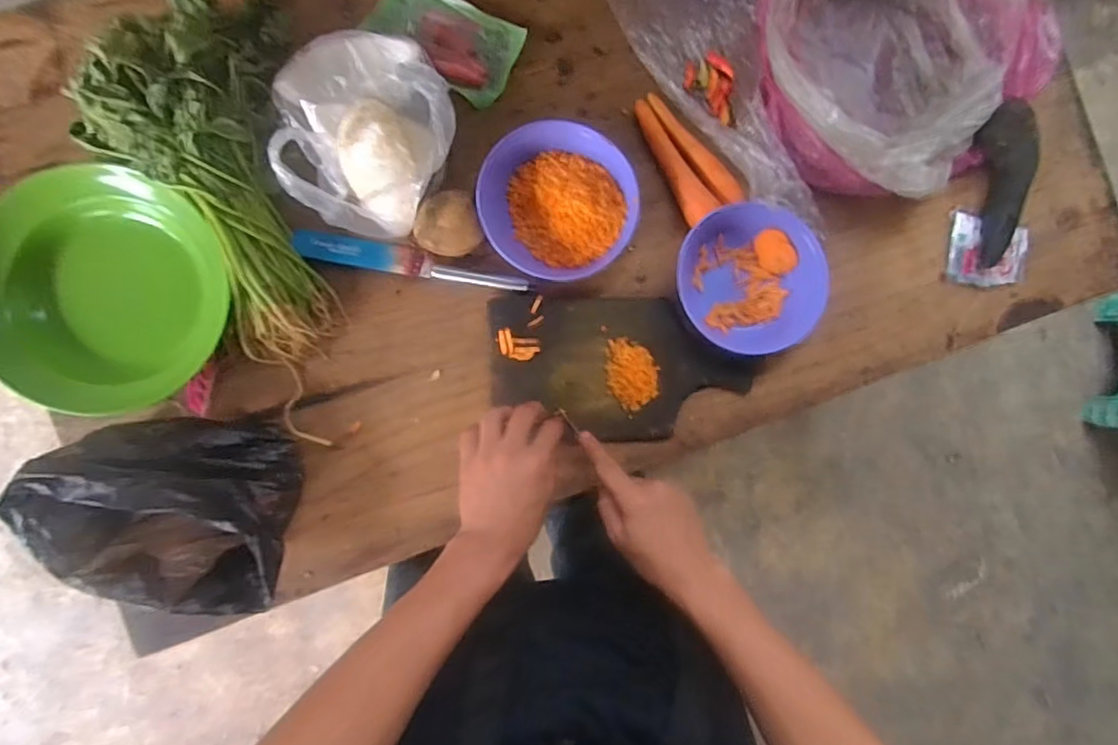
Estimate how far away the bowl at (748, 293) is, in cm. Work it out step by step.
Edges: (675, 280), (831, 281)
Physical size across the line of sight ≈ 15.7 cm
Size in pixels = √((831 − 675)² + (281 − 280)²) = 156 px
Focal length ≈ 590 px
Depth = focal length × physical size ÷ size in pixels = 590 × 15.7 ÷ 156 = 59.4 cm
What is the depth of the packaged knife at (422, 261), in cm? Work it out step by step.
Edges: (292, 241), (532, 283)
Physical size across the line of sight ≈ 23.4 cm
Size in pixels = √((532 − 292)² + (283 − 241)²) = 244 px
Depth = focal length × physical size ÷ size in pixels = 590 × 23.4 ÷ 244 = 56.6 cm
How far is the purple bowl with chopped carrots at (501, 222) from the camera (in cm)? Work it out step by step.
Edges: (474, 200), (641, 200)
Physical size across the line of sight ≈ 15.9 cm
Size in pixels = 641 − 474 = 167 px
Depth = focal length × physical size ÷ size in pixels = 590 × 15.9 ÷ 167 = 56.2 cm
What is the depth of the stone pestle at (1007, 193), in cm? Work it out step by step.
Edges: (1003, 101), (1008, 249)
Physical size across the line of sight ≈ 16.0 cm
Size in pixels = √((1008 − 1003)² + (249 − 101)²) = 148 px
Depth = focal length × physical size ÷ size in pixels = 590 × 16.0 ÷ 148 = 63.8 cm
